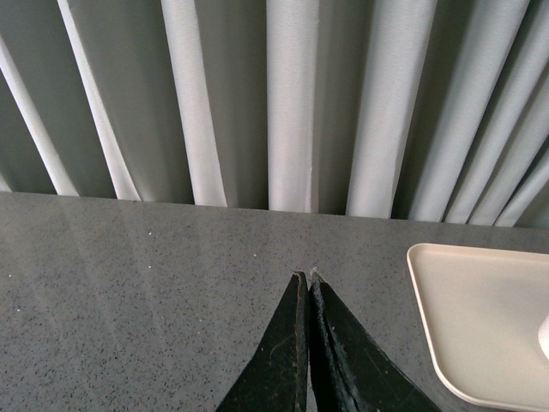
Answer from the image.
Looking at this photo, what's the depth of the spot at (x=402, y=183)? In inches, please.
22.2 inches.
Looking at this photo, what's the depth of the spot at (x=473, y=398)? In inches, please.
11.9 inches.
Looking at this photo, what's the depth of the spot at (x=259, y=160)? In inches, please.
22.4 inches.
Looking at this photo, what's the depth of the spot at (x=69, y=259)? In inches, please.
18.6 inches.
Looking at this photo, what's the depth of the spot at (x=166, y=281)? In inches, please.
17.2 inches.
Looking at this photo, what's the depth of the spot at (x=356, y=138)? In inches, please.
20.1 inches.
